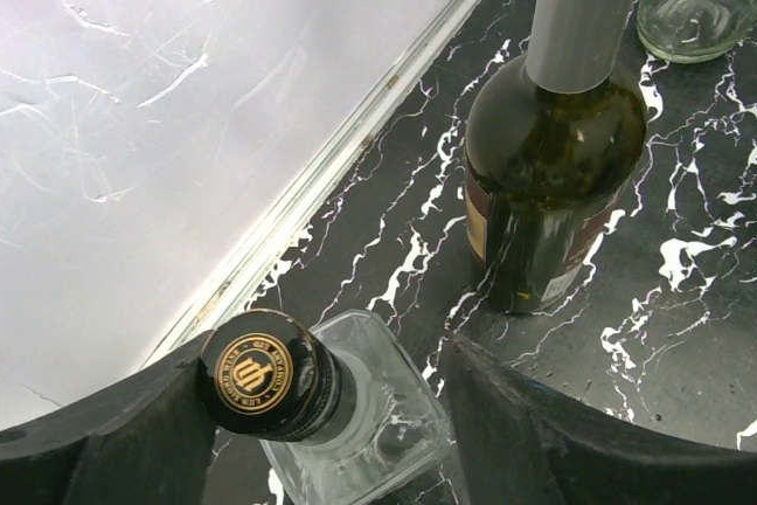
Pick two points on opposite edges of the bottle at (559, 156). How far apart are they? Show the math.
Physical size ≈ 6.9 cm
Opposite edges: (466, 156), (639, 156)
Apparent size = 639 − 466 = 173 px
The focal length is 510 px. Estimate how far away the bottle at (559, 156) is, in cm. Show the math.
Distance from the camera = focal length × physical size / apparent size = 510 × 6.9 / 173 = 20.3 cm
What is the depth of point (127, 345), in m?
0.44
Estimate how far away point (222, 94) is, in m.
0.37
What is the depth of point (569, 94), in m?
0.18
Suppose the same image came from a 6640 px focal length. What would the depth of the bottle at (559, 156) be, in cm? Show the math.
Distance from the camera = focal length × physical size / apparent size = 6640 × 6.9 / 173 = 264.8 cm
